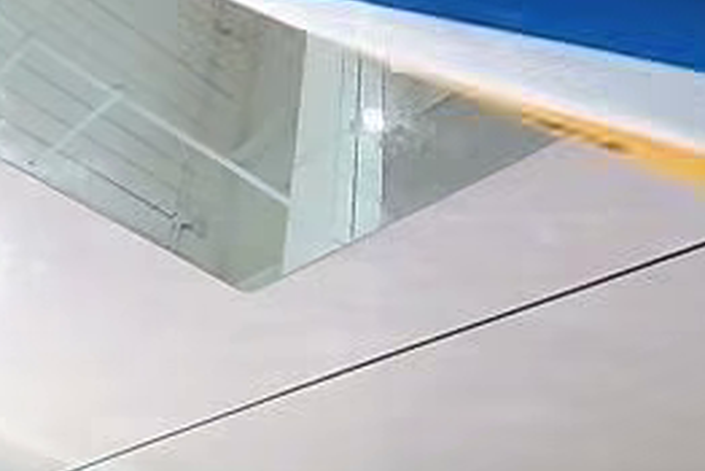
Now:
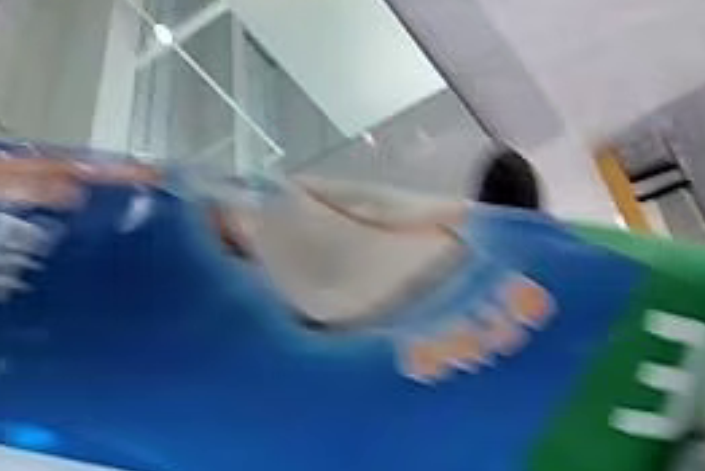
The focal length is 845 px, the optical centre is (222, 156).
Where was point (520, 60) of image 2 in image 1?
out of view
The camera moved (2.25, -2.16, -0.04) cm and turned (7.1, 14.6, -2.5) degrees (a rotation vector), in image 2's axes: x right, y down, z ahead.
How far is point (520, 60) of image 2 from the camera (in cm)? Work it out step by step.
In image 1: out of view, so can't triangulate
Depth ≈ 61.6 cm
